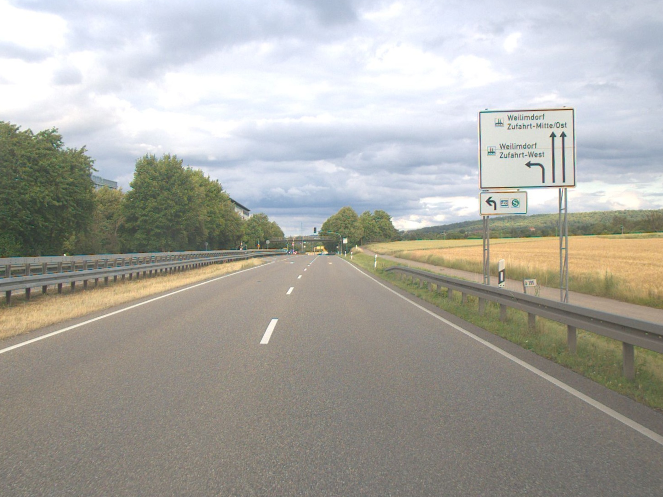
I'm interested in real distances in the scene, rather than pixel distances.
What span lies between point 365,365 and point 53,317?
24.1ft

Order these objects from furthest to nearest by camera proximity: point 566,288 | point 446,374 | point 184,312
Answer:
point 566,288 → point 184,312 → point 446,374

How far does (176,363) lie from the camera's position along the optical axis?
374 inches

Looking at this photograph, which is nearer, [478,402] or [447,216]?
[478,402]

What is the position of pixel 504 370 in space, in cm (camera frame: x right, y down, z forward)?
(213, 143, 914)

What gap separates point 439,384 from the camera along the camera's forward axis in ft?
27.2

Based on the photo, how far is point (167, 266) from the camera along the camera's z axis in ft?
126

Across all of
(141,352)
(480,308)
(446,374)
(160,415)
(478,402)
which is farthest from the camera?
(480,308)

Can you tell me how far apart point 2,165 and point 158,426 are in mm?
48911

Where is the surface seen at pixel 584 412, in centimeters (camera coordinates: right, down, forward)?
(233, 144, 687)

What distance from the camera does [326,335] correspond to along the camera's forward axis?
12657 millimetres

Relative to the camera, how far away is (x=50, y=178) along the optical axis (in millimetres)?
50871

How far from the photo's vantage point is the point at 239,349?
10.8 meters

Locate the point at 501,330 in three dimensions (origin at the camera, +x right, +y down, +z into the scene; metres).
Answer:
(3.06, 1.42, 13.40)

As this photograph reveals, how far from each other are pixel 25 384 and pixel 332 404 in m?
3.40

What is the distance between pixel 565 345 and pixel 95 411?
7.35 m

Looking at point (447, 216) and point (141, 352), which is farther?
point (447, 216)

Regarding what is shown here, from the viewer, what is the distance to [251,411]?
6.74 meters

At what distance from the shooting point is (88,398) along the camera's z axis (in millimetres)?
7247

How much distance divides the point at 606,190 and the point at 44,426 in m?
16.4

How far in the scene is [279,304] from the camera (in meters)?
19.1

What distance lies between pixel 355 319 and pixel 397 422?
29.3 feet

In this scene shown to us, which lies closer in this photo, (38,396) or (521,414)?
(521,414)
